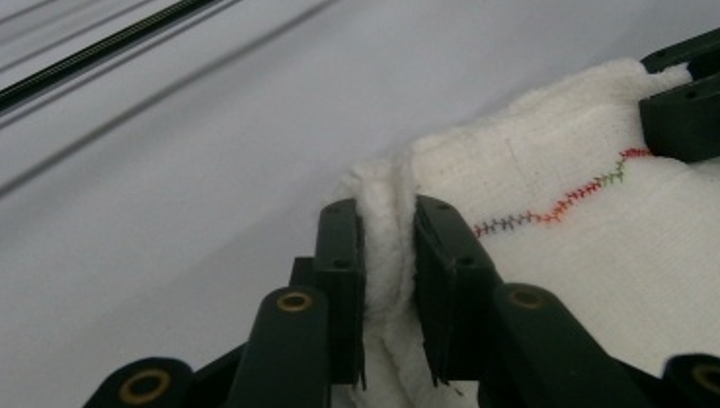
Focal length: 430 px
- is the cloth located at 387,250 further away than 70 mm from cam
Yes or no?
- yes
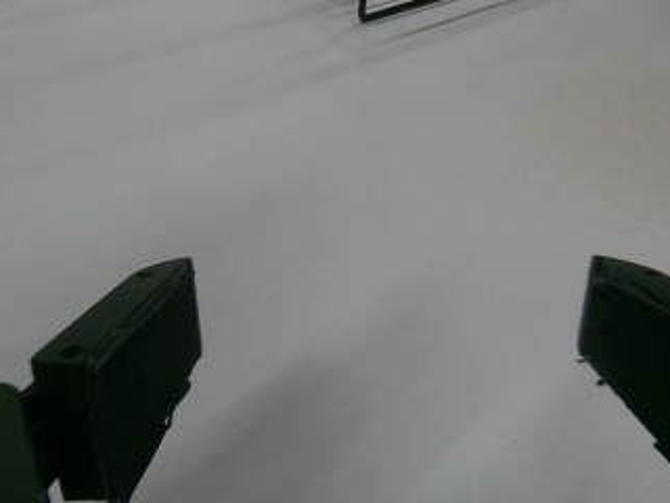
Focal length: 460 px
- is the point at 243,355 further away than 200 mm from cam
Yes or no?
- no
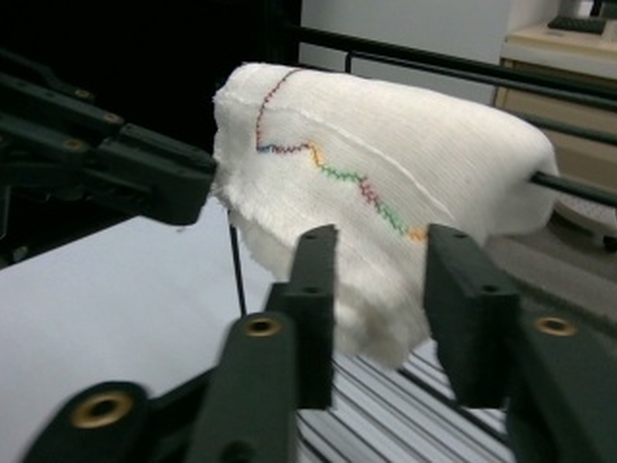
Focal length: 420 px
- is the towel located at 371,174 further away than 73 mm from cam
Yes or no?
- yes
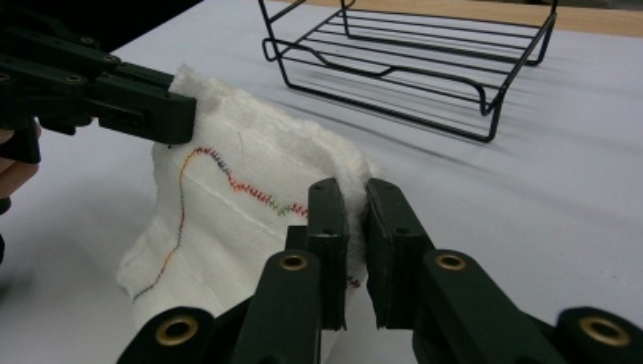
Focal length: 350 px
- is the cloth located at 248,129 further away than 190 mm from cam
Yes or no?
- no
